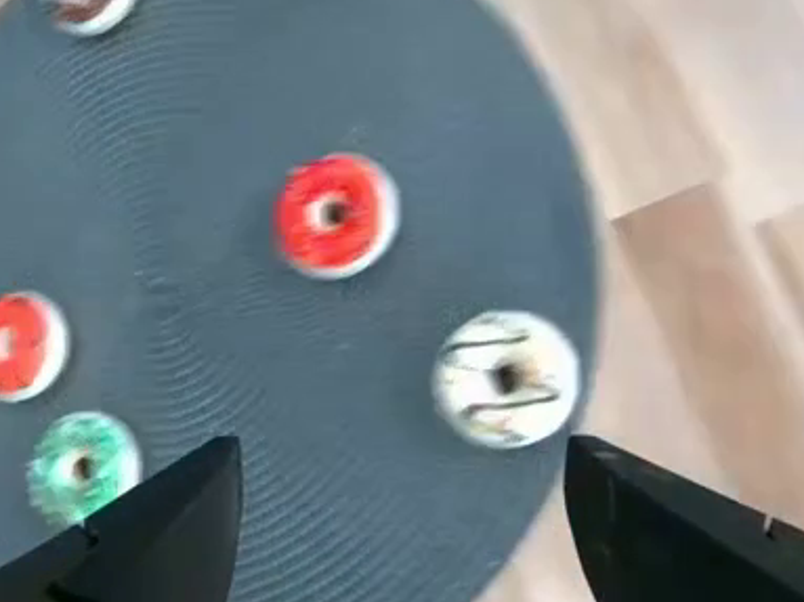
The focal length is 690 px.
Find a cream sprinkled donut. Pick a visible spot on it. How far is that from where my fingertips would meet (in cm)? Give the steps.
Where the fingertips would meet: at (418, 465), depth: about 10.9 cm
Cream sprinkled donut: at (506, 368), depth: about 24.4 cm
Ahead = object depth - fingertip depth = 24.4 - 10.9 = 13.5 cm
Right of the fingertips: about 4.4 cm
Down from the fingertips: about -1.2 cm
Distance = sqrt(ahead^2 + right^2 + down^2) = sqrt(13.5^2 + 4.4^2 + (-1.2)^2) = 14.2 cm
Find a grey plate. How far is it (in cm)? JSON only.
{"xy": [99, 154], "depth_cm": 32.9}
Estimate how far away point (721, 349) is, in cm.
24.1
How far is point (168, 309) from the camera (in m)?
0.307
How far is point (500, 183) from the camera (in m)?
0.270
